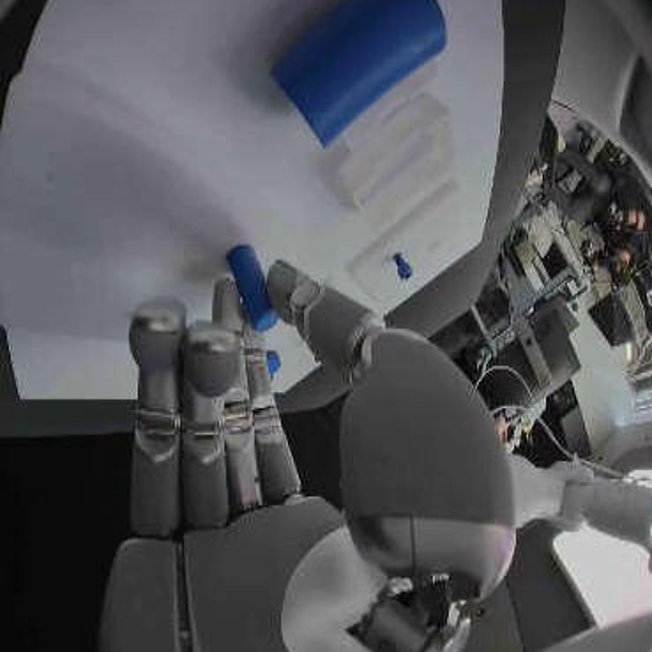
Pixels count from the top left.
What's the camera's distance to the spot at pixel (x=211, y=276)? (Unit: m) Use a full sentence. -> Measured from the camera, the spot at pixel (x=211, y=276) is 0.139 m away.
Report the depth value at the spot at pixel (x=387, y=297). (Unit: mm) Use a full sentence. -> The spot at pixel (x=387, y=297) is at a depth of 302 mm.
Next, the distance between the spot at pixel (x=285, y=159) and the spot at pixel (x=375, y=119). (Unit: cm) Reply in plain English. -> Straight-line distance, the spot at pixel (x=285, y=159) to the spot at pixel (x=375, y=119): 5.1 cm.
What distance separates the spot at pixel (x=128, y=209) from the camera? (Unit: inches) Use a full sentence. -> Looking through the camera, the spot at pixel (x=128, y=209) is about 3.1 in away.
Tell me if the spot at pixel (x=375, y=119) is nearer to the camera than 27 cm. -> Yes.
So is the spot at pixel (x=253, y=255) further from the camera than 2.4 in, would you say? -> Yes.
